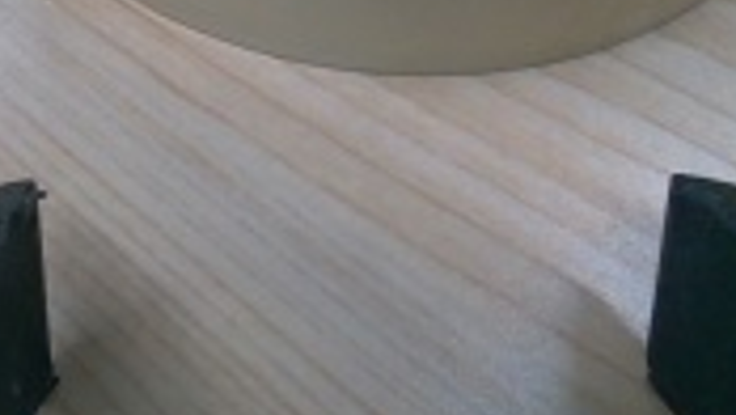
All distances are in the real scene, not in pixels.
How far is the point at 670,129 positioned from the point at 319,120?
1.82 inches

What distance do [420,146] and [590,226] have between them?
2.3cm

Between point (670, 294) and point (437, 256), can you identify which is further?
point (437, 256)

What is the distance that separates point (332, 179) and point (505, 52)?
1.14 inches

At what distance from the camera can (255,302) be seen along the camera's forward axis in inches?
4.26

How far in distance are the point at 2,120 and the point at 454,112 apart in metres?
0.06

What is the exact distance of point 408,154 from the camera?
0.12 m

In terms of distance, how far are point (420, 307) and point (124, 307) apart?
0.114 ft

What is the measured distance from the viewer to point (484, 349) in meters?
0.11

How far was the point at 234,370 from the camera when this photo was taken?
104 millimetres

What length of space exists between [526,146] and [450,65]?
1.5cm

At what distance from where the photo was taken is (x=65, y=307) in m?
0.11

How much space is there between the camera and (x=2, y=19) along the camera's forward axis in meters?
0.12

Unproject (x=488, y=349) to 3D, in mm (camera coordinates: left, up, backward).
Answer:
(-14, -16, -109)

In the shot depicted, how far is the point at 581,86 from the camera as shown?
12.7cm

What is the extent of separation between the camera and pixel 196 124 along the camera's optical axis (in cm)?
11.9

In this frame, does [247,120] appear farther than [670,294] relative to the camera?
Yes

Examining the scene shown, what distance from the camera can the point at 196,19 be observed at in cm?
12.3

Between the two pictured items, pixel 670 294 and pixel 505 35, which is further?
pixel 505 35

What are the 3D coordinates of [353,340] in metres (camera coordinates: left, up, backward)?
(0.002, -0.015, -0.107)

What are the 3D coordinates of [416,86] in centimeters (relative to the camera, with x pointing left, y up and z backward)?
(-0.6, 1.6, -12.5)
